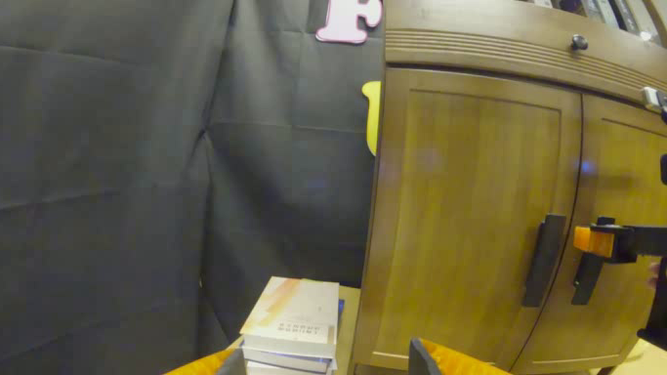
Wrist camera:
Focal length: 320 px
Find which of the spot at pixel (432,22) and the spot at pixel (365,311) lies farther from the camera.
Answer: The spot at pixel (365,311) is further.
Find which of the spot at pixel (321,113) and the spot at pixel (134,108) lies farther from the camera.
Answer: The spot at pixel (321,113) is further.
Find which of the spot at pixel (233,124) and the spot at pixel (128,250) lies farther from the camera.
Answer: The spot at pixel (233,124) is further.
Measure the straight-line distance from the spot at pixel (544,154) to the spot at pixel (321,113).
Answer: Estimated: 72 cm.
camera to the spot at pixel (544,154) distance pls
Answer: The spot at pixel (544,154) sits about 32 cm away.
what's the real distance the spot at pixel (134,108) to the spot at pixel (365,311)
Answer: roughly 77 cm
